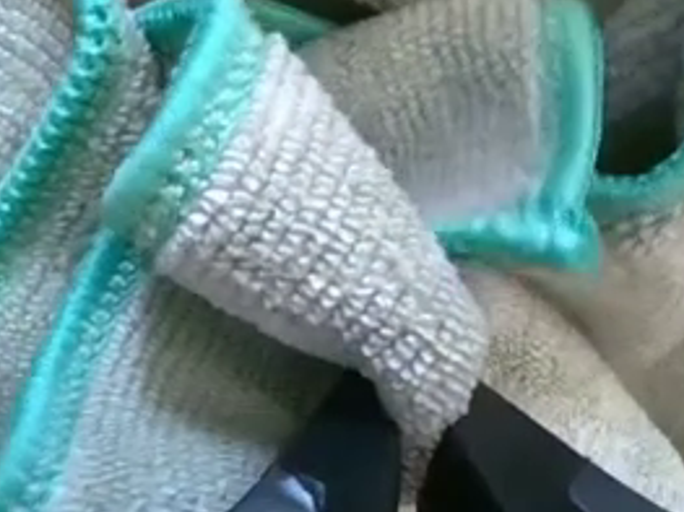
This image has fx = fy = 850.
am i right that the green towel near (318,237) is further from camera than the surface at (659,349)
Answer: nope
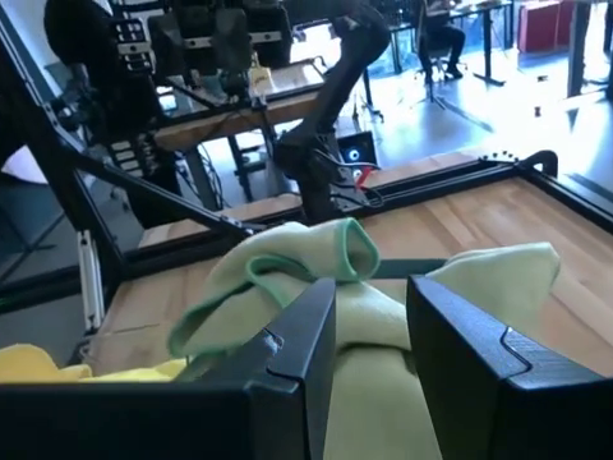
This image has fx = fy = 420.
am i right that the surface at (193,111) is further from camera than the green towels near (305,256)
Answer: yep
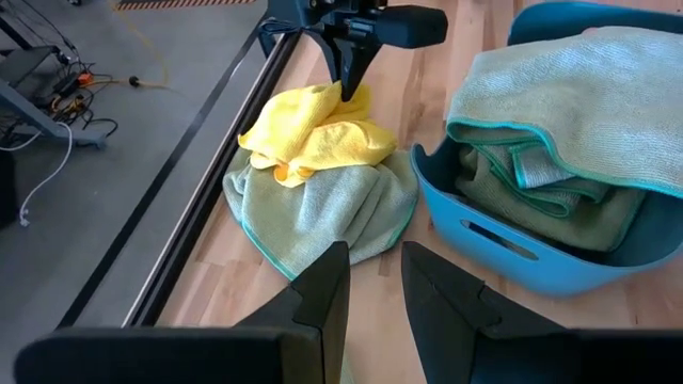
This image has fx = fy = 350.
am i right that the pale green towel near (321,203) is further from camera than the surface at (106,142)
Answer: nope
